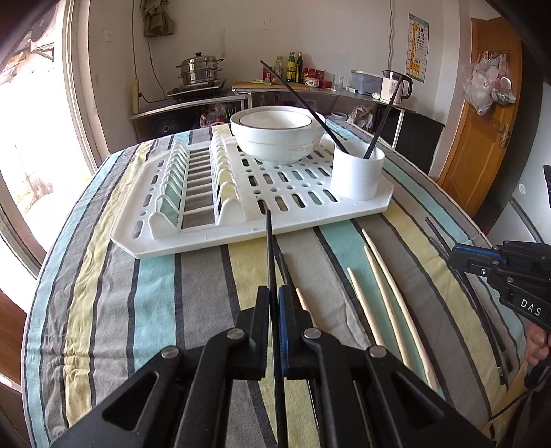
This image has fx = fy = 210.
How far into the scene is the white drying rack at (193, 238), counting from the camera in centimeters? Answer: ~19.8 cm
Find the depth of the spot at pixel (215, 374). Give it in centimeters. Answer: ~5.4 cm
